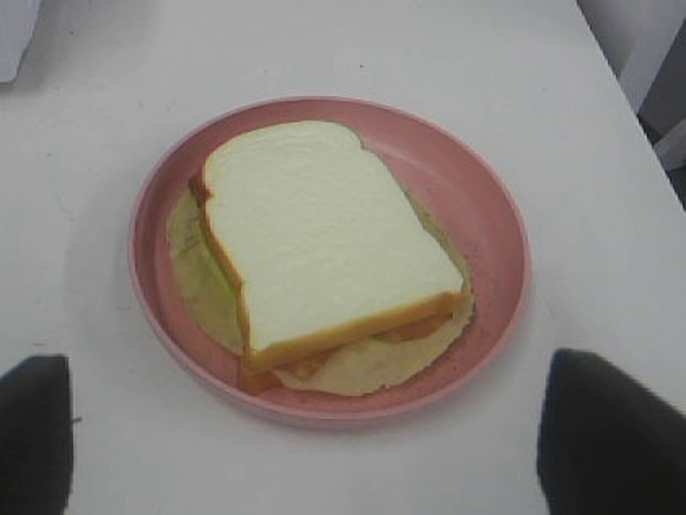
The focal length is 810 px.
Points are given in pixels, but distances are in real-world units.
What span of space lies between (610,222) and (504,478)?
18.1cm

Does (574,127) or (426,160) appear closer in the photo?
(426,160)

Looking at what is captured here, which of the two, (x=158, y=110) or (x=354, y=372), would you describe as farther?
(x=158, y=110)

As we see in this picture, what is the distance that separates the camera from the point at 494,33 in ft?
1.948

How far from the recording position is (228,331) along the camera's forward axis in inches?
15.26

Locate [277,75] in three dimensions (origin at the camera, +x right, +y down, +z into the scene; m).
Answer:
(-0.044, -0.123, 0.542)

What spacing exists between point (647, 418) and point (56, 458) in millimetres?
76

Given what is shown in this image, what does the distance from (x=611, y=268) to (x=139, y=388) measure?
10.39 inches

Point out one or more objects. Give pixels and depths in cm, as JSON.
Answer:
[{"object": "sandwich", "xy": [325, 242], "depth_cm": 39.2}]

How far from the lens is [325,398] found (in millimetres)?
385

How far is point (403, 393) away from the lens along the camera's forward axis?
393 mm

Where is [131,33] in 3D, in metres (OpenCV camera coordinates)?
(-0.149, -0.157, 0.558)

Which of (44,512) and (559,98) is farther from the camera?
(559,98)

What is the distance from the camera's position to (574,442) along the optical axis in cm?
11.2

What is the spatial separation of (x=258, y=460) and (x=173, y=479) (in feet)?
0.125

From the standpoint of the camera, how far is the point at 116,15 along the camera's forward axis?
22.36 inches

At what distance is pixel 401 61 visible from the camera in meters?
0.564

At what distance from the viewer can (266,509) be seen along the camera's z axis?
1.186 ft
